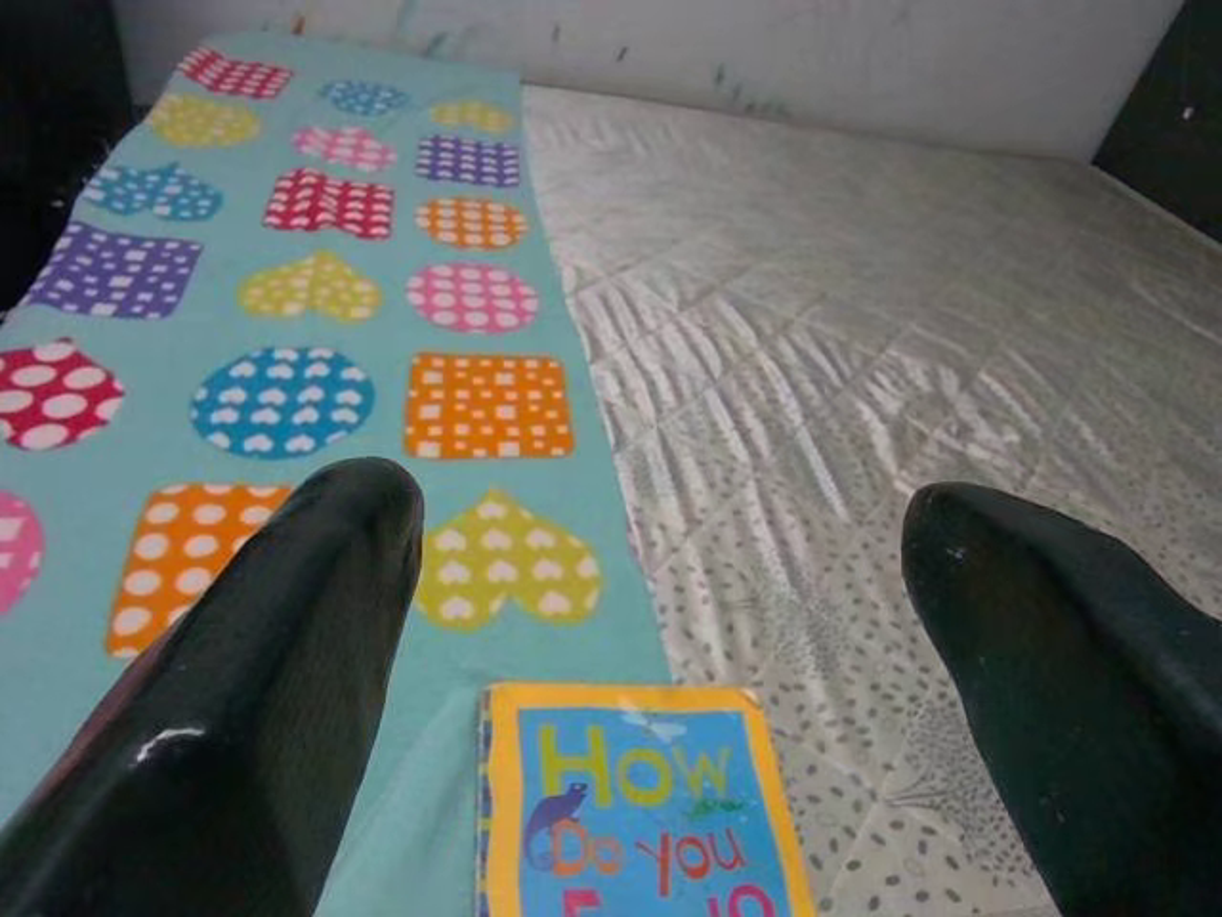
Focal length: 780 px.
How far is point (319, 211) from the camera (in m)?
0.79
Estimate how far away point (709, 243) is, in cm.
92.7
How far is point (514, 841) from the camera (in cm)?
35.5
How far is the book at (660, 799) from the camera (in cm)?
39.9
